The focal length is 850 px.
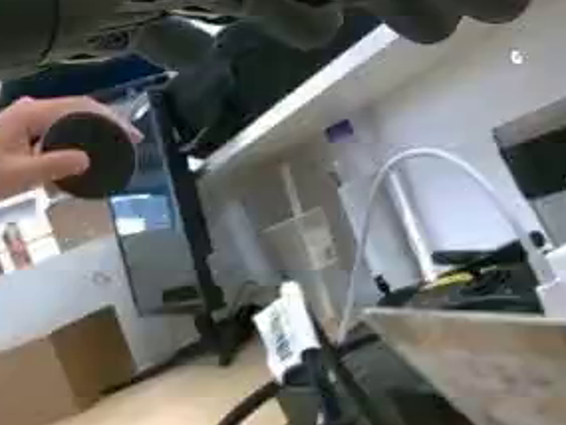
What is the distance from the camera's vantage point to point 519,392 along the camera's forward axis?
0.11 metres

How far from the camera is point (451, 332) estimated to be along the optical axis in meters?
0.11

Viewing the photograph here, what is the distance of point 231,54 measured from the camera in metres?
0.98

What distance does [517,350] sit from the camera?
100 millimetres

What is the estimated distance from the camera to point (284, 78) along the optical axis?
38.62 inches

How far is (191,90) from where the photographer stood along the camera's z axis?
1.07 m
